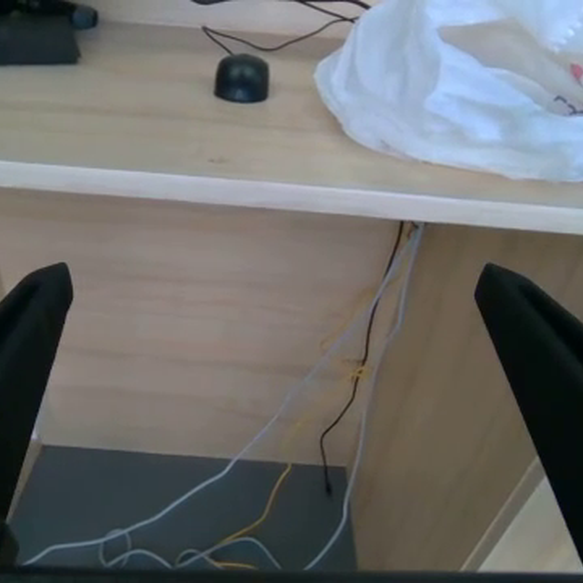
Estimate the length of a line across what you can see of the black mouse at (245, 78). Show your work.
True size ≈ 5.0 cm
Edges: (216, 78), (268, 78)
Size in the image = 268 − 216 = 52 px
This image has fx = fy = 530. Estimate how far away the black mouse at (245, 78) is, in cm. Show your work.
Depth = focal length × true size / size in the image = 530 × 5.0 / 52 = 51.0 cm
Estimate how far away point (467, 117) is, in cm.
34.5
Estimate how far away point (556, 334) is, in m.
0.11
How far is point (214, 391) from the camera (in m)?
1.23
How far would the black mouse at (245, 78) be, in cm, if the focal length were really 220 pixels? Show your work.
Depth = focal length × true size / size in the image = 220 × 5.0 / 52 = 21.2 cm
